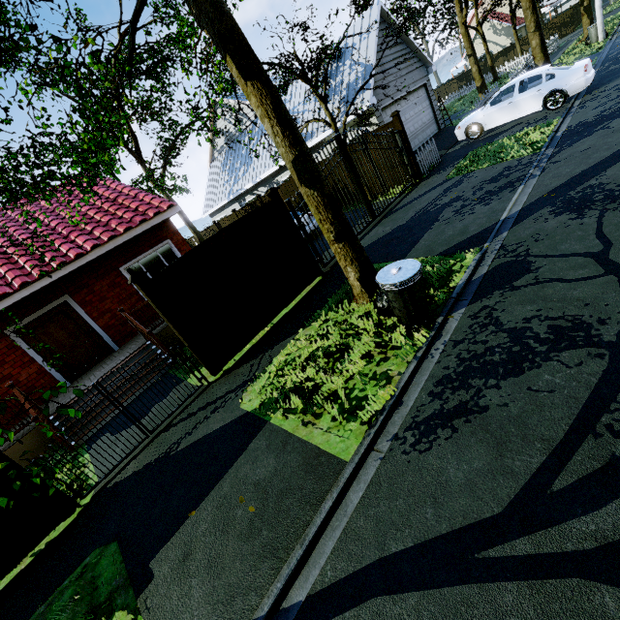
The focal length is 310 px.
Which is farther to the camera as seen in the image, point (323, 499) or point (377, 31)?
point (377, 31)

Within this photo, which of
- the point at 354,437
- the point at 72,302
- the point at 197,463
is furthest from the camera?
the point at 72,302

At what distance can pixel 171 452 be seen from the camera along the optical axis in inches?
205

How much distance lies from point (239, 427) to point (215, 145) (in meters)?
24.7

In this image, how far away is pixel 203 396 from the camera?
632 cm

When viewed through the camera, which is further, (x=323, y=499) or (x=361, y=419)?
(x=361, y=419)

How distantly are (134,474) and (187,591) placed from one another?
274cm

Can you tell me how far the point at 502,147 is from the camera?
32.9ft

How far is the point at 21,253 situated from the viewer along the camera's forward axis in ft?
30.8

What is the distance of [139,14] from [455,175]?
30.6ft

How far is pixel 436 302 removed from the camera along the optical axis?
5164mm

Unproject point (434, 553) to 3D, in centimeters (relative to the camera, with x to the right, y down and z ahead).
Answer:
(97, 189, 241)

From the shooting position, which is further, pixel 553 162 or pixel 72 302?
pixel 72 302

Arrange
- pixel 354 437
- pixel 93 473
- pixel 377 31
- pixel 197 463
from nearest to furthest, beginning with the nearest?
1. pixel 354 437
2. pixel 197 463
3. pixel 93 473
4. pixel 377 31

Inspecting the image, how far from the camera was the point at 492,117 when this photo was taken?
41.0 ft

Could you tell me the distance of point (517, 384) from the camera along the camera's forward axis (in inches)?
127

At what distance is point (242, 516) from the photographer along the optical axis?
3.54 meters

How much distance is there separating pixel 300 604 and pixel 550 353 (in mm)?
3410

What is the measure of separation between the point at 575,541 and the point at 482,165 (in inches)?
417

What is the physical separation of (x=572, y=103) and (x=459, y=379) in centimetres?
1309

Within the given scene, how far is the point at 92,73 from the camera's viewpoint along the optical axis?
6.10 metres

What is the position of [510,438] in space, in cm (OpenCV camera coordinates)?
(182, 117, 283)

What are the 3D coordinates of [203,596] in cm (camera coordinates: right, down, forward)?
(-103, 279, 302)
